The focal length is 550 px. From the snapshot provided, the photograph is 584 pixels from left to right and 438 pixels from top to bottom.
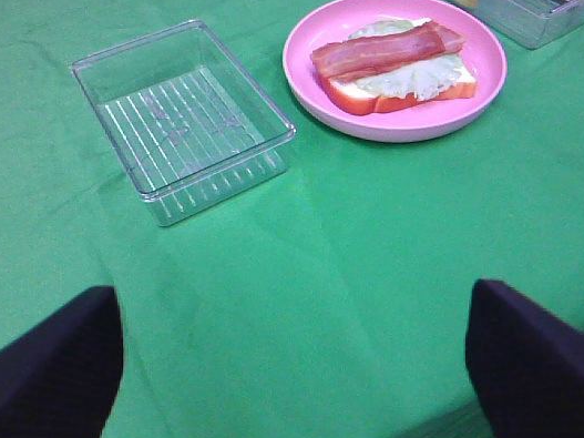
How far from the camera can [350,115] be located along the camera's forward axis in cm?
50.8

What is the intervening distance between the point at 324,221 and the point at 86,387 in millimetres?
344

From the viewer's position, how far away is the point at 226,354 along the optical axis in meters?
0.379

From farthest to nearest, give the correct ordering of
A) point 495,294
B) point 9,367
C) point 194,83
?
point 194,83, point 495,294, point 9,367

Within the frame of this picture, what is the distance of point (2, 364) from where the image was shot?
0.285 feet

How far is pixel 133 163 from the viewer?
0.484m

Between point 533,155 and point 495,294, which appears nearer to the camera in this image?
point 495,294

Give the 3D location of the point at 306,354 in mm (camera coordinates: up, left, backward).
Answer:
(-91, -10, -377)

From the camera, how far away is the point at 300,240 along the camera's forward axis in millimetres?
431

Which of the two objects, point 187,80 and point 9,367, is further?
point 187,80

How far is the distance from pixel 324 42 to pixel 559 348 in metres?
0.514

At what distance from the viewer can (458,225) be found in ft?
1.423

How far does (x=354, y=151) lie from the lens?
1.589 ft

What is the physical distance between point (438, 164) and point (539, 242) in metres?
0.102

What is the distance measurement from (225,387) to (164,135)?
0.796ft

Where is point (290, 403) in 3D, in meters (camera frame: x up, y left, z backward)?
(-0.116, 0.001, -0.359)

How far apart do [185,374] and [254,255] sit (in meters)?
0.099

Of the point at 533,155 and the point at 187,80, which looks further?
the point at 187,80

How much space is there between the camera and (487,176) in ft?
1.516

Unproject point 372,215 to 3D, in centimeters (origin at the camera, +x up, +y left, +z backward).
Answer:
(0.3, -6.5, -44.2)

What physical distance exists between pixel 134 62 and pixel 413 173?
28.8cm

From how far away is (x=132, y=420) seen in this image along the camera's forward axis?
0.356 meters

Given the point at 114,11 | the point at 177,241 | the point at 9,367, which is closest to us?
the point at 9,367
